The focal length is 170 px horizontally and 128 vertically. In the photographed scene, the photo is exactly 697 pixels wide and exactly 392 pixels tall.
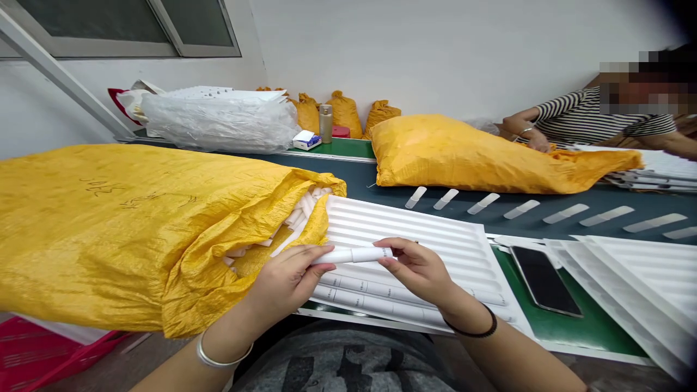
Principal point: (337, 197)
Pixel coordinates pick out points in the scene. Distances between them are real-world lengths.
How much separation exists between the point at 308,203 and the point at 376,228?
0.20m

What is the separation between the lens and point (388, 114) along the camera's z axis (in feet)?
6.28

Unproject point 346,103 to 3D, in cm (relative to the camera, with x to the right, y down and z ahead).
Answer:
(10.4, -140.2, 192.2)

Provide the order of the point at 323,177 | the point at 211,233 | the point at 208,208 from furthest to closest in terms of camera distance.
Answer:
the point at 323,177 > the point at 208,208 > the point at 211,233

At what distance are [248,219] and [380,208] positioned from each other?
33.5cm

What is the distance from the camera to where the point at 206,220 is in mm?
369

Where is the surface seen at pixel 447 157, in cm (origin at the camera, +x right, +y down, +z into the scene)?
(33.4, -16.1, 52.2)

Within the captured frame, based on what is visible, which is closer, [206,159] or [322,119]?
[206,159]

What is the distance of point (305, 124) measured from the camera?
1.83 metres

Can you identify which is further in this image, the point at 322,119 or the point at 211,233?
the point at 322,119

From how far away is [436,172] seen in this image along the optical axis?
1.791ft

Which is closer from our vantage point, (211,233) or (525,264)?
(211,233)

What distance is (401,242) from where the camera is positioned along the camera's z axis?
0.22 m

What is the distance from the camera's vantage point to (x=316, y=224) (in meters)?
0.37

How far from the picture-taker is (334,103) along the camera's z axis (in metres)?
1.90

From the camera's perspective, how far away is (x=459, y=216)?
0.54 metres

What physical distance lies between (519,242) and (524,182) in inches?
10.97

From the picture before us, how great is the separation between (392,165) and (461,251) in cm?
36.1

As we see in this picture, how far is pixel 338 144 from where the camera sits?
3.105ft

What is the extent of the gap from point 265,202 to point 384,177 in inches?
14.81

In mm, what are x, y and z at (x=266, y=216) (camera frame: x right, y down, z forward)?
(-164, 60, 396)

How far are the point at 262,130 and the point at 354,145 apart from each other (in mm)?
512

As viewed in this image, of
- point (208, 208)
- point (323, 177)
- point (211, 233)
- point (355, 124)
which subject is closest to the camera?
point (211, 233)
